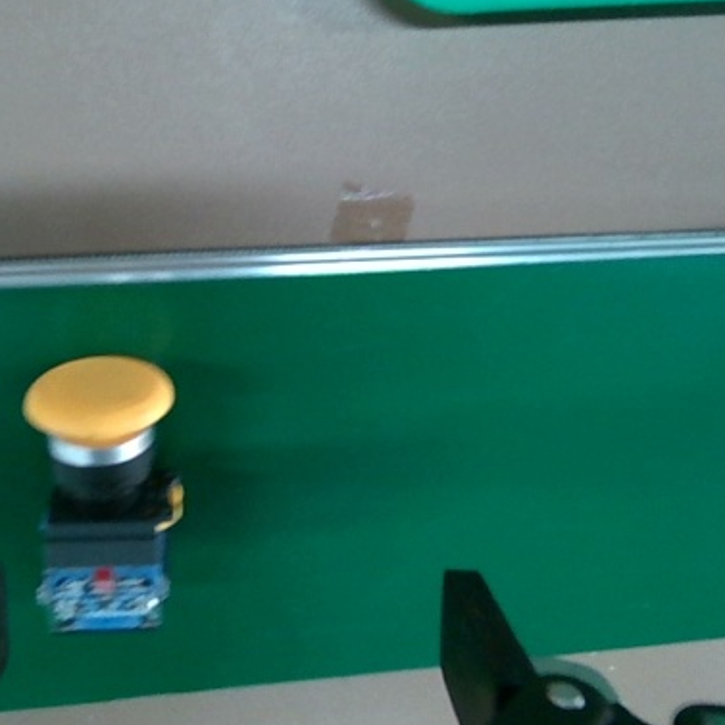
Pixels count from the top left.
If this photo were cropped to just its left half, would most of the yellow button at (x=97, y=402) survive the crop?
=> yes
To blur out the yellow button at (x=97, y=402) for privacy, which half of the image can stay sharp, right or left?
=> right
